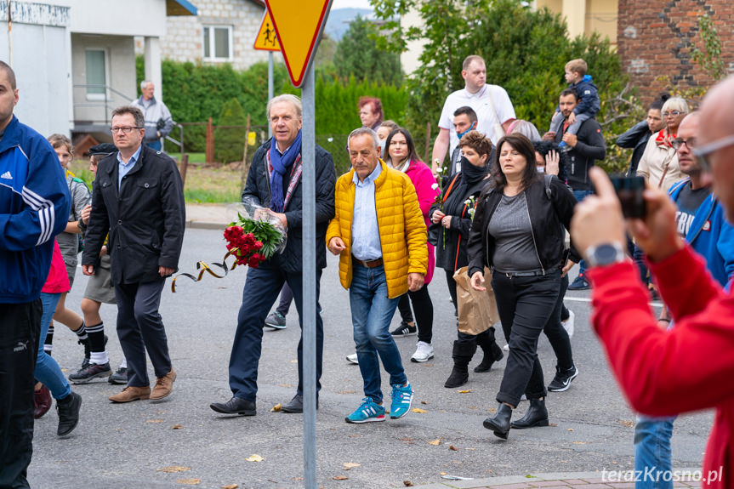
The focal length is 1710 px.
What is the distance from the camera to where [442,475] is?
965 cm

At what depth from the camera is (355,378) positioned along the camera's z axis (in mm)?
14013

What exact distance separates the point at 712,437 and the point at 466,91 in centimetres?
1510

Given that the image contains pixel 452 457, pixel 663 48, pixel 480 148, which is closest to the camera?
pixel 452 457

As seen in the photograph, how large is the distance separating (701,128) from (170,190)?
29.6 feet

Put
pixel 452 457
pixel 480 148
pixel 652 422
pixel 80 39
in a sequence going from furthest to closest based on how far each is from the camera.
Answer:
1. pixel 80 39
2. pixel 480 148
3. pixel 452 457
4. pixel 652 422

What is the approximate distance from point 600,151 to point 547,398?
23.0 feet

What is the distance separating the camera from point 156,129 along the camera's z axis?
117ft

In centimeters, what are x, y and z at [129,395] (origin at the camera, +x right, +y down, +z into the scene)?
(-174, 110, 1255)

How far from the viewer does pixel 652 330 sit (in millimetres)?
3551

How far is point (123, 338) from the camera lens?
12.6m

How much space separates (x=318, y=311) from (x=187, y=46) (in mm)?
68888

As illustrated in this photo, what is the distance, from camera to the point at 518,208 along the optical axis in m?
11.2

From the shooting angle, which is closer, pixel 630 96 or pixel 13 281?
pixel 13 281

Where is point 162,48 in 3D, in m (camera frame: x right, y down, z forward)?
(-9.42, -9.06, 79.08)

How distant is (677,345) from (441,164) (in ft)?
48.4

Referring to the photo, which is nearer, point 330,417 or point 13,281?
point 13,281

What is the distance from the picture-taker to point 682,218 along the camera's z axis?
8.92 m

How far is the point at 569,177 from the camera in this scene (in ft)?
65.2

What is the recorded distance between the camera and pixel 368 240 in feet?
38.1

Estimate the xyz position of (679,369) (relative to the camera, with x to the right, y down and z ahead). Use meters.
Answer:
(0.62, 0.25, 3.43)

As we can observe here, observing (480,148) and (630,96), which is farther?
(630,96)

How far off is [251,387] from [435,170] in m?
6.01
